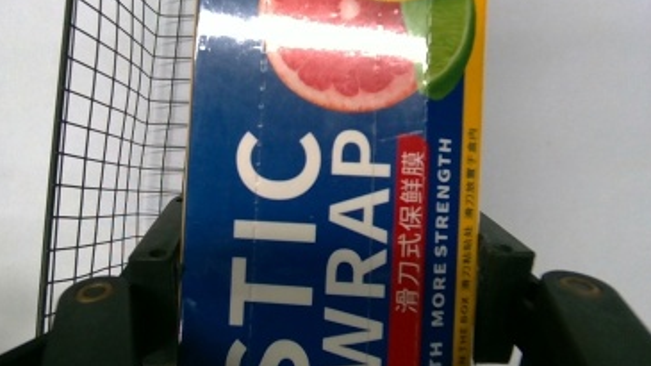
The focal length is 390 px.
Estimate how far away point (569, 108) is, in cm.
17.8
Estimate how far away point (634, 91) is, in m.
0.172
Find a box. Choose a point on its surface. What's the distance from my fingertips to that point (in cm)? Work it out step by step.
Where the fingertips would meet: at (311, 211), depth ~ 11.2 cm
Box: at (336, 149), depth ~ 5.8 cm
Ahead = object depth - fingertip depth = 5.8 - 11.2 = -5.4 cm
Right of the fingertips ~ -0.1 cm
Down from the fingertips ~ -1.2 cm
Distance = sqrt(ahead**2 + right**2 + down**2) = sqrt((-5.4)**2 + (-0.1)**2 + (-1.2)**2) = 5.5 cm
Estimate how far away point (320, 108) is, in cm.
5.8
